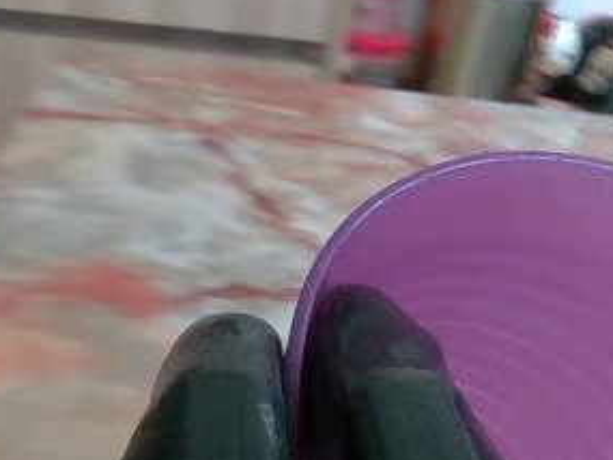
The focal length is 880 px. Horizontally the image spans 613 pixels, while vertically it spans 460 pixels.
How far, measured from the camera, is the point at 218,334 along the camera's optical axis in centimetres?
8.7

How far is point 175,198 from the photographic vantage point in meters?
0.507

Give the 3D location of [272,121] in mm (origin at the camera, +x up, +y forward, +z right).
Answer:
(79, 650, -27)

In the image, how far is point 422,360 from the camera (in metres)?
0.078

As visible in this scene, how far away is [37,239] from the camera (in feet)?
1.447

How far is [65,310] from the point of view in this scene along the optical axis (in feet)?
1.269

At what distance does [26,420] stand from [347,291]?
257mm

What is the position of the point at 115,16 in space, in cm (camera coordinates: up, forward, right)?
(21.0, 85.9, -19.0)

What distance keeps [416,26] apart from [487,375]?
105.3 cm

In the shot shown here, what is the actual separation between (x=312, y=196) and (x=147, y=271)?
143mm

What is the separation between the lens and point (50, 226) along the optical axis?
455 mm

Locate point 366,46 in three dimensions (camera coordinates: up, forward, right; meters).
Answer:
(0.220, 1.082, 0.070)

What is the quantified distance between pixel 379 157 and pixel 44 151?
0.228 metres

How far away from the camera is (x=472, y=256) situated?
13.2 centimetres

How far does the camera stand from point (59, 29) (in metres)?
0.864

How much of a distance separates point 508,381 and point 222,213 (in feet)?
1.213

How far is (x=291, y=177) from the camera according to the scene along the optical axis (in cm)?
56.2

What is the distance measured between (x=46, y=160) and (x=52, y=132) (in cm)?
4.6
